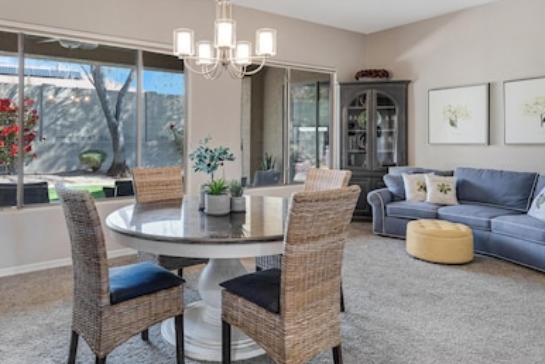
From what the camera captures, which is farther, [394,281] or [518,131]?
[518,131]

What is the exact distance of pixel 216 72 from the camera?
4.96 metres

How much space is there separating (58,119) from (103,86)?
59cm

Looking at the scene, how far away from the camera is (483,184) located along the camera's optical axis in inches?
207

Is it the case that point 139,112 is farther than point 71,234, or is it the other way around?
point 139,112

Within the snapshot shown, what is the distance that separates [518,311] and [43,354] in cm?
328

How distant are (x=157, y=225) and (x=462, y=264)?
3283mm

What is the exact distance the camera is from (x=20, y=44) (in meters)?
3.65

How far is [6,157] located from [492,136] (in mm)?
5656

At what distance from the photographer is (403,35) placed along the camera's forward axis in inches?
247

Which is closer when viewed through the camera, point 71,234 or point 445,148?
point 71,234

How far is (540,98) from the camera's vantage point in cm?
499

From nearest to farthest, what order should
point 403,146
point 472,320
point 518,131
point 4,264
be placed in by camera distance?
point 472,320, point 4,264, point 518,131, point 403,146

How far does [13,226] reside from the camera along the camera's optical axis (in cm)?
370

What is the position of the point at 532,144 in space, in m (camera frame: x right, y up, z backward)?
(3.07, 0.47, -5.13)

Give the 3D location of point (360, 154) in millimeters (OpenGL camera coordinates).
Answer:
(1335, 449, -6445)

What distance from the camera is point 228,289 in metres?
2.21

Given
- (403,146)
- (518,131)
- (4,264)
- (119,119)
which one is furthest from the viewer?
(403,146)

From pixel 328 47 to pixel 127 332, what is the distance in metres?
5.26

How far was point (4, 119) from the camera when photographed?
12.0ft

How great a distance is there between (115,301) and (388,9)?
200 inches

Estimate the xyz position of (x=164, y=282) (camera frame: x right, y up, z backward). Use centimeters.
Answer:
(-59, -54, -223)

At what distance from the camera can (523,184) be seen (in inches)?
194
